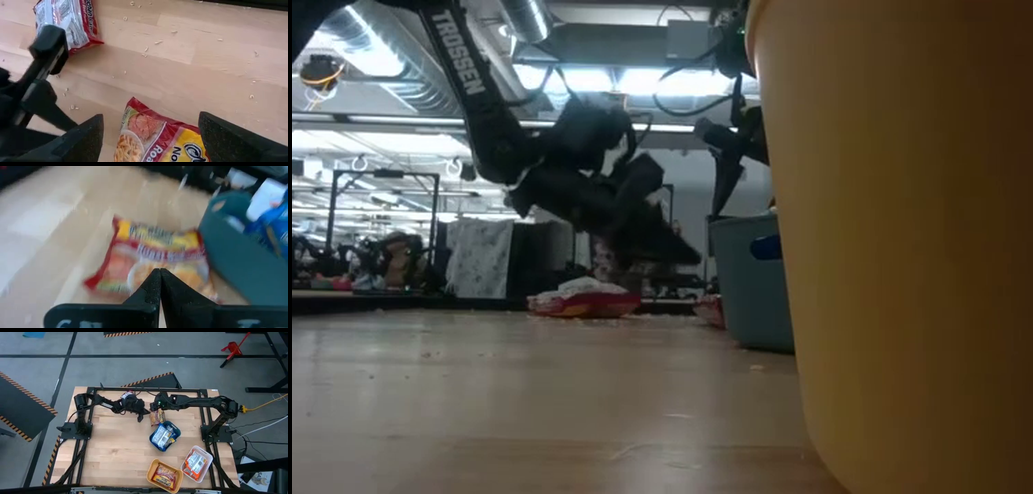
The approach-axis offset between the TCP and the red-and-white packet at [68, 20] is 0.171 m.
The lateral and vertical move bringing the gripper in line with the red-and-white packet at [68, 20] is 0.110 m to the left and 0.070 m up.
